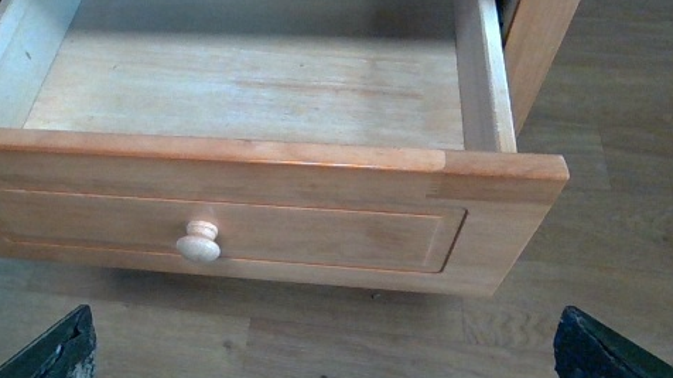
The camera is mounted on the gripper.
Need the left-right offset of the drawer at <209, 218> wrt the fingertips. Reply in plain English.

I need to move sideways to line up with the drawer at <209, 218>, and the move is 0.04 metres to the left.

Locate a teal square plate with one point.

The camera can't see the teal square plate from here.

